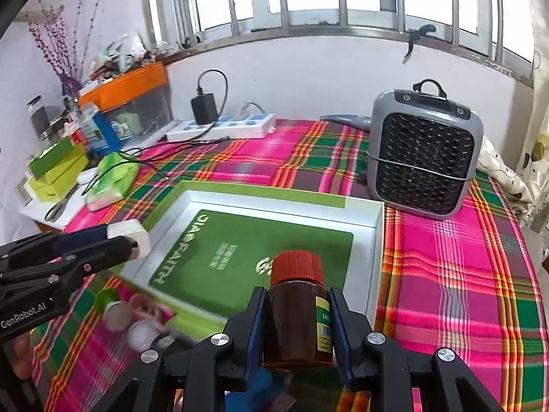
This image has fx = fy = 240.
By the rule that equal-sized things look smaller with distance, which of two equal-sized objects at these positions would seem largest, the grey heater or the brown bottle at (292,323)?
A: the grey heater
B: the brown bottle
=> B
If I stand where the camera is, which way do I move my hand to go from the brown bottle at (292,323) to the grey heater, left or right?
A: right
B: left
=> A
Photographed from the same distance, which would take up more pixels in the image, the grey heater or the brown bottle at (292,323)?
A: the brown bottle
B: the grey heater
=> B
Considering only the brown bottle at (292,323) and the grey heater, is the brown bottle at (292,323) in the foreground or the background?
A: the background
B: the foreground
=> B
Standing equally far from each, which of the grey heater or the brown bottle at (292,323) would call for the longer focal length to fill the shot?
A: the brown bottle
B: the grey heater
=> A
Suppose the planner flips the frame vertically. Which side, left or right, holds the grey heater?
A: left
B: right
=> B
